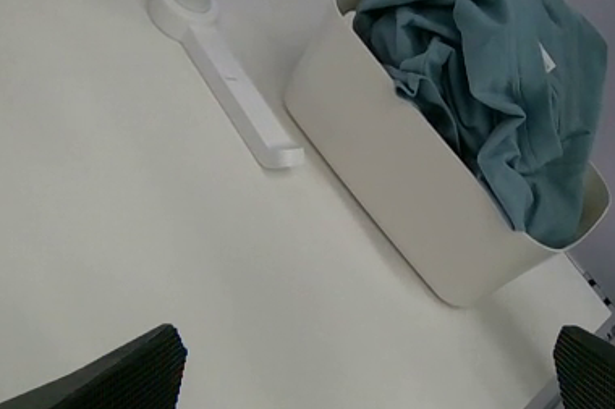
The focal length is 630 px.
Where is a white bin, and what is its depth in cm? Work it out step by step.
Location: (405, 177)
Edges: (315, 34), (500, 285)
Size in pixels = sqrt((500 - 315)**2 + (285 - 34)**2) = 312 px
Real size ~ 26.0 cm
Depth = focal length * real size / size in pixels = 630 * 26.0 / 312 = 52.5 cm
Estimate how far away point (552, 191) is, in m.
0.51
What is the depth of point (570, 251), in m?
0.82
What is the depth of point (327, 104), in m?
0.54
